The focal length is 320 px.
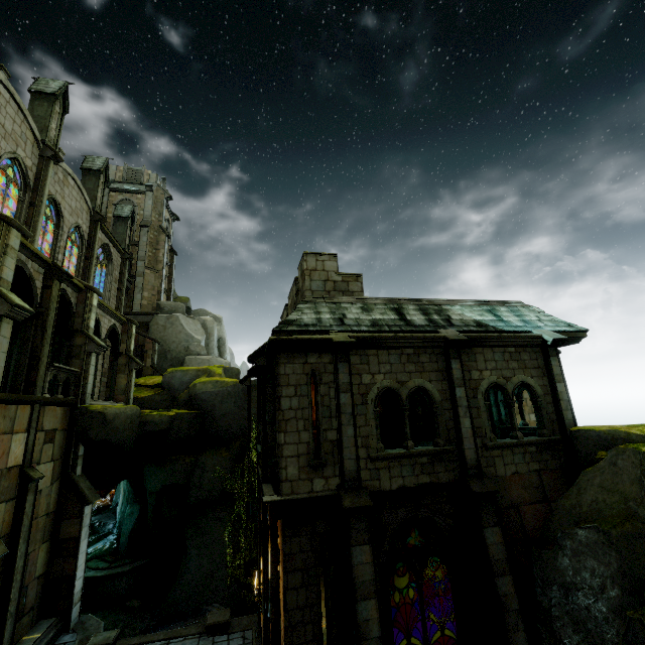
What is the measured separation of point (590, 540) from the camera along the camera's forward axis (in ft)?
24.5

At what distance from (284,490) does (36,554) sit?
11315mm

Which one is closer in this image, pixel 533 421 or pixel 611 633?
pixel 611 633

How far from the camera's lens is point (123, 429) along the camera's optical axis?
15734 millimetres

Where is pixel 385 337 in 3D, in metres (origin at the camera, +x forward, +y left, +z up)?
(9.90, -1.93, -0.45)

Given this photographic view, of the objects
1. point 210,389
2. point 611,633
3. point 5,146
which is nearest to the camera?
point 611,633

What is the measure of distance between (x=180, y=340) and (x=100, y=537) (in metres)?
15.3

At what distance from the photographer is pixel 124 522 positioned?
19500mm

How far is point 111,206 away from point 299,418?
3486 centimetres

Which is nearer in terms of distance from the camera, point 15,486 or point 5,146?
point 15,486

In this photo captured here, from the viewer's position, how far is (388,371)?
9.90 m

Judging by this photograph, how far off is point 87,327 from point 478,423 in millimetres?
17363

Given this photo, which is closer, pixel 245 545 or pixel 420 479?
pixel 420 479

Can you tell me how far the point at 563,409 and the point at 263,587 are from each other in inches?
432

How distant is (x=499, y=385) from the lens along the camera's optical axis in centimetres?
1066

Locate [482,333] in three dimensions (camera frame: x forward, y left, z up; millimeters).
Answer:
(11219, -5557, -368)

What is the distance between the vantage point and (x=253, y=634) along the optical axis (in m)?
11.7

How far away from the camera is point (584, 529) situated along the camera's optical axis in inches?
301

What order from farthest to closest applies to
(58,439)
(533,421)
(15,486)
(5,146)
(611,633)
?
(533,421), (5,146), (58,439), (15,486), (611,633)

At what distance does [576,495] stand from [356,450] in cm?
600

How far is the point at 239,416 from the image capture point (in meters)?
20.8

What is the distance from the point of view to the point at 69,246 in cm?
2203

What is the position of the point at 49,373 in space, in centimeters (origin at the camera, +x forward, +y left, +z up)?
(1280, 1082, -202)
